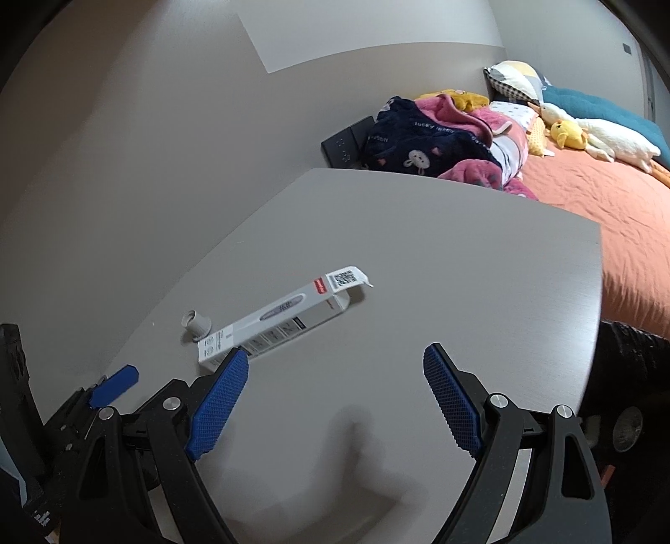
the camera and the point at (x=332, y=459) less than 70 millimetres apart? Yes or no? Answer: No.
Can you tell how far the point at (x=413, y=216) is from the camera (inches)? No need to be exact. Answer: Approx. 11 inches.
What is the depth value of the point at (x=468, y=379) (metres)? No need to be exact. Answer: Approx. 0.08 metres.
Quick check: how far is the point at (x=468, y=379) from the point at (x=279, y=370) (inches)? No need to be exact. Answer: Approx. 6 inches.
